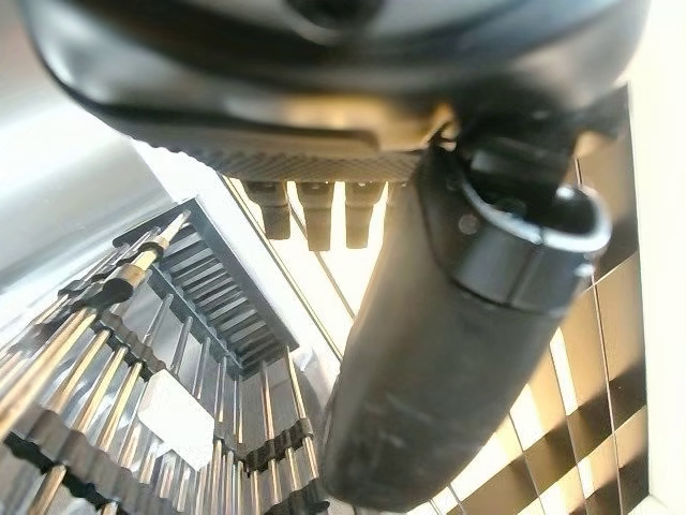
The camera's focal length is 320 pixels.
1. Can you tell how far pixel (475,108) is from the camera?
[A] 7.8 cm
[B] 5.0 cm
B
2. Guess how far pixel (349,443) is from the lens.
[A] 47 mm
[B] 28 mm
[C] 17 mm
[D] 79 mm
D
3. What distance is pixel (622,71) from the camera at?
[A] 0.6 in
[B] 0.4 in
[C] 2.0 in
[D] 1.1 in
C
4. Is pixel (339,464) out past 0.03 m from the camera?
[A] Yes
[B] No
A
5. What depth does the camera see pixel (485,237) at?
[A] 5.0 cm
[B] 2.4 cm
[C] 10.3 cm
A
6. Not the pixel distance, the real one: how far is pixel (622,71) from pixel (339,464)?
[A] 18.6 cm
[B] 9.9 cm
B
